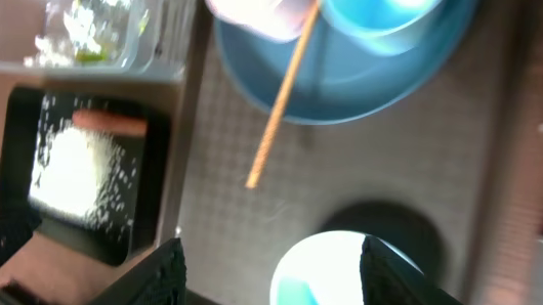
From the lens, pixel [361, 104] is about twenty-seven centimetres away.
Between pixel [43, 269] and pixel [185, 0], the one that comes first in depth is pixel [185, 0].
Between pixel [385, 162] and pixel [361, 104], the distance is five centimetres.
Comparing pixel [385, 162] and pixel [29, 204], the smaller distance from the camera belongs to pixel [385, 162].
The direct distance between pixel [67, 268] and pixel [43, 269] works out to five centimetres.
Out of pixel [67, 268] and pixel [173, 125], the one further from the camera is pixel [67, 268].
